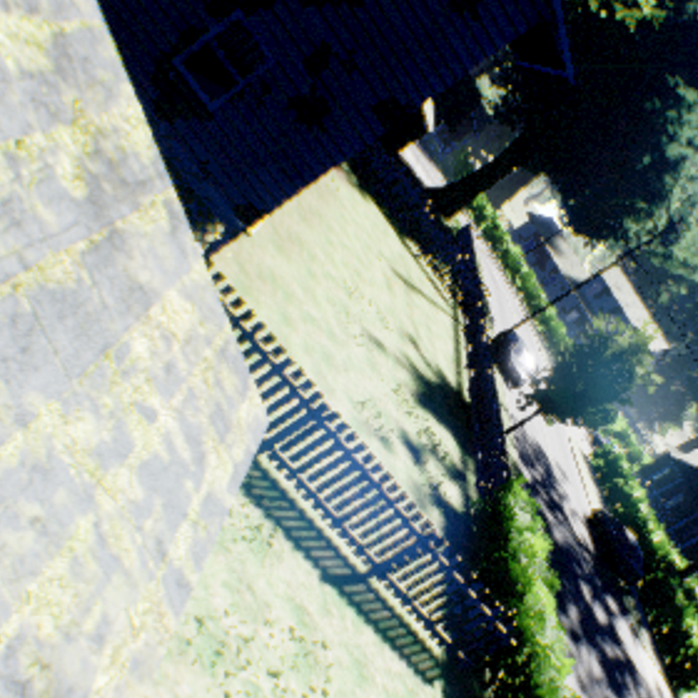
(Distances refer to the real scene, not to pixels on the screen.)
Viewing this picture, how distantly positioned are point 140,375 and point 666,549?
43.0 m

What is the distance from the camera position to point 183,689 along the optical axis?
30.6 feet

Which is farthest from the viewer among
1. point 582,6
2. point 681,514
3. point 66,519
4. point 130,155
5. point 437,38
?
point 681,514

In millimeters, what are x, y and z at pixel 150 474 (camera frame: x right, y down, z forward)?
(-681, 469, 3029)

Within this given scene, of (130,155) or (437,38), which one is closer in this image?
(130,155)

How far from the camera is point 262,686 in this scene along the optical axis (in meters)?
10.5

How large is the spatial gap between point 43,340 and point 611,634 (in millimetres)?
30162

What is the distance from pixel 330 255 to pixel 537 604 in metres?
13.4

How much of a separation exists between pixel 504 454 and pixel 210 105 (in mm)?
13856

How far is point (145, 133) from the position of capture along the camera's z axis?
3.95 metres

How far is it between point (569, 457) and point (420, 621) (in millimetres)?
32497

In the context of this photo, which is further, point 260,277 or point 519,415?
point 519,415

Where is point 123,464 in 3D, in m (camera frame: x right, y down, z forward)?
(-0.73, 0.41, 2.87)

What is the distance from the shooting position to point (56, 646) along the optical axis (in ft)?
7.39

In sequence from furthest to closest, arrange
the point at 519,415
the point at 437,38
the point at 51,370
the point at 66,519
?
1. the point at 519,415
2. the point at 437,38
3. the point at 51,370
4. the point at 66,519

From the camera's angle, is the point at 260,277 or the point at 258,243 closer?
the point at 260,277

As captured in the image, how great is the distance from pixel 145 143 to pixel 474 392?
2790 centimetres

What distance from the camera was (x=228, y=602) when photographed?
1099 cm

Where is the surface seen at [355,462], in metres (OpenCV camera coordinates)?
(0.19, 2.02, 13.96)

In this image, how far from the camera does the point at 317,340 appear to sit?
20242mm

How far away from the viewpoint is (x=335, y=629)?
41.8 feet

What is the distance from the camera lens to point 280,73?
52.1ft

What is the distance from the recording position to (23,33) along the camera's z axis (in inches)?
124
